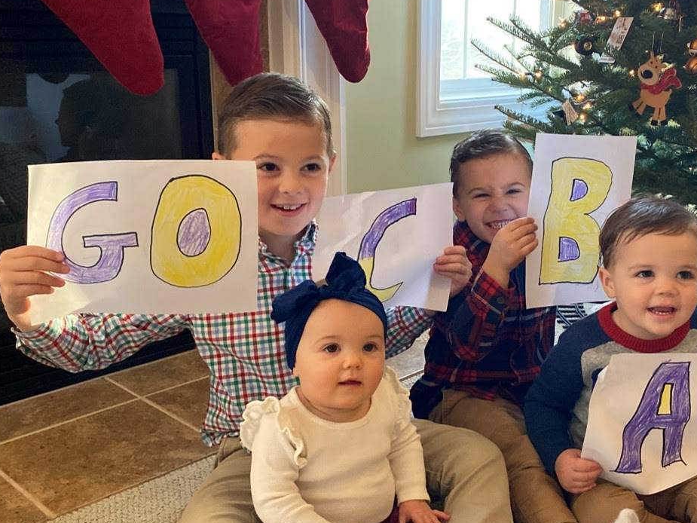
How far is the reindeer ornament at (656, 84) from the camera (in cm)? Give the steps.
Opposite edges: (661, 56), (637, 114)
Actual span ≈ 14.8 cm
Span in the image = √((661 - 637)² + (114 - 56)²) = 63 px
Focal length ≈ 750 px
Distance = focal length × actual span / span in the image = 750 × 14.8 / 63 = 176.2 cm
